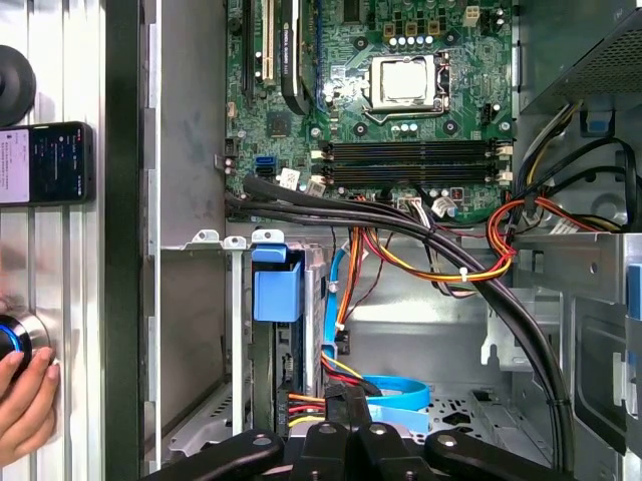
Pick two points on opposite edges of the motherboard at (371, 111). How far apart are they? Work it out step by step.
True size ≈ 24.0 cm
Edge pixels: (227, 111), (511, 111)
Apparent size = 511 - 227 = 284 px
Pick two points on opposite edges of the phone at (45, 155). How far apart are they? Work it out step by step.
True size ≈ 7.8 cm
Edge pixels: (45, 124), (47, 204)
Apparent size = √((47 - 45)² + (204 - 124)²) = 80 px
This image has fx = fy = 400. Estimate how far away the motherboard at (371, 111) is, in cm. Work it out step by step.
Distance from the camera = focal length × true size / apparent size = 400 × 24.0 / 284 = 33.8 cm
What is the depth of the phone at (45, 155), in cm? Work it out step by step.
Distance from the camera = focal length × true size / apparent size = 400 × 7.8 / 80 = 39.0 cm
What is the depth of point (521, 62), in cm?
32.8
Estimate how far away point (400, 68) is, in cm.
33.1
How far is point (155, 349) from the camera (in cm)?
20.4
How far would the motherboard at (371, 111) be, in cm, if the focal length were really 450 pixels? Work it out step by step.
Distance from the camera = focal length × true size / apparent size = 450 × 24.0 / 284 = 38.0 cm
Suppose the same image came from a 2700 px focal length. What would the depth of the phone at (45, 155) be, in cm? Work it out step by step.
Distance from the camera = focal length × true size / apparent size = 2700 × 7.8 / 80 = 263.2 cm
